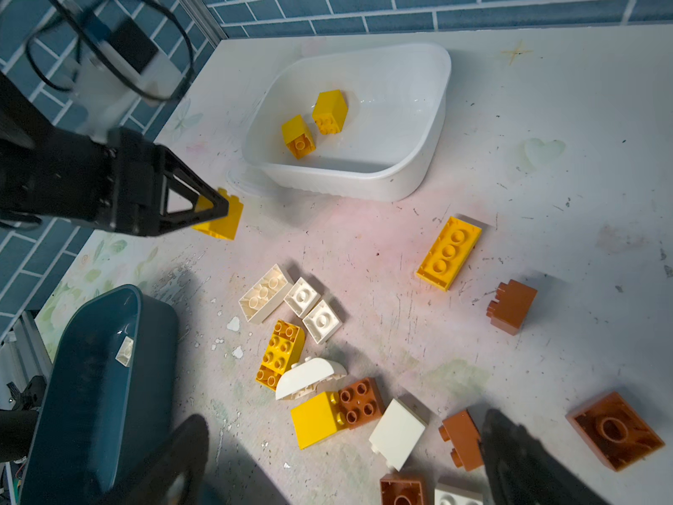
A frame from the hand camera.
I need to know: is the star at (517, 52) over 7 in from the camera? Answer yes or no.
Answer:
yes
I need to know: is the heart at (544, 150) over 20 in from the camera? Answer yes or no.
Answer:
no
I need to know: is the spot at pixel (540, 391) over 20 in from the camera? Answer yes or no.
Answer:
no
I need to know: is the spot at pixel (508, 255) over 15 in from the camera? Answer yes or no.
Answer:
no
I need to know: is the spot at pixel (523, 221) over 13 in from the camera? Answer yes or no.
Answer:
no
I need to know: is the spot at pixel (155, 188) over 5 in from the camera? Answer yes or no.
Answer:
yes
